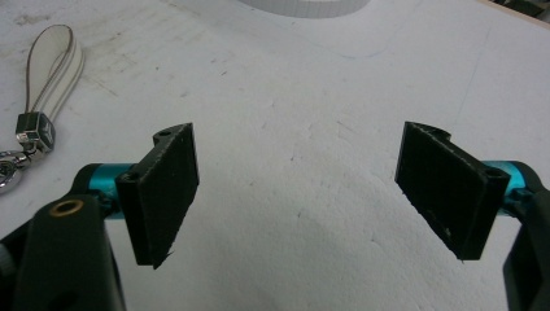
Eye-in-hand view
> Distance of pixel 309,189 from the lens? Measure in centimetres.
Around 14.7cm.
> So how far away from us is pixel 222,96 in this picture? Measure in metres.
Its depth is about 0.179m.
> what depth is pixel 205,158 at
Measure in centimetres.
Looks like 15.1cm.
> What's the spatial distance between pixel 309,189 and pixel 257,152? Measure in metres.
It comes to 0.035m.
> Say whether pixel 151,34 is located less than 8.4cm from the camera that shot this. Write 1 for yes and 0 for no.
0
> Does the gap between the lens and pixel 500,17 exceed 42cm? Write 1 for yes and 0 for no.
0
